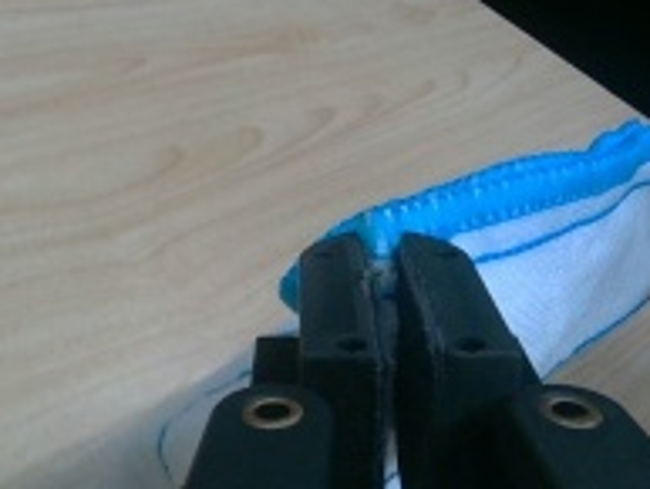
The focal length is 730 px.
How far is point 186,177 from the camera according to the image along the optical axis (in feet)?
0.949

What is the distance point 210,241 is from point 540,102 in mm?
256

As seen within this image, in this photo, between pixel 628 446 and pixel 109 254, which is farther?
pixel 109 254

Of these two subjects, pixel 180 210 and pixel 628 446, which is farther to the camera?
pixel 180 210

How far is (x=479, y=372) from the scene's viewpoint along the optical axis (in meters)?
0.077

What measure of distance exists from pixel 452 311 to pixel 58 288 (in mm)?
175

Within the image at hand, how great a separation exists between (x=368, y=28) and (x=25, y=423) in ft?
1.055

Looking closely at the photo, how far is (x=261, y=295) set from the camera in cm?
25.6

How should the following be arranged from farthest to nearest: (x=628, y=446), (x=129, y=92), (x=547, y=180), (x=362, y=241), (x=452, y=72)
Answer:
(x=452, y=72) > (x=129, y=92) > (x=547, y=180) > (x=362, y=241) > (x=628, y=446)

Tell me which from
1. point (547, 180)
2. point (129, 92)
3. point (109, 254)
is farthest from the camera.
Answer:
point (129, 92)

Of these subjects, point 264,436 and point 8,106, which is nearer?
point 264,436

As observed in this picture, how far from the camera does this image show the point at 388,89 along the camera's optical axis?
39.4 centimetres

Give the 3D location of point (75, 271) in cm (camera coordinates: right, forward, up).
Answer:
(-8.2, 23.8, -0.9)

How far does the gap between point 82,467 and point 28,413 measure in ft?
0.072

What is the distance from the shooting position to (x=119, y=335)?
22.5 cm

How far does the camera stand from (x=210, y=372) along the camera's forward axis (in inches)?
8.86

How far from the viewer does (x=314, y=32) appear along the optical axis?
0.416 m

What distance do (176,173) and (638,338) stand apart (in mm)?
202

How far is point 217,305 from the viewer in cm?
24.6

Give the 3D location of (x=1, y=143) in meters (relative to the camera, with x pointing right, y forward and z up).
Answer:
(-0.120, 0.271, 0.037)

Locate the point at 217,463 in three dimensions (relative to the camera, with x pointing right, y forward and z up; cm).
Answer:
(-1.0, 6.5, -2.0)

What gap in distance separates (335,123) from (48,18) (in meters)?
0.142

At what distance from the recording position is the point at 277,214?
0.291 meters
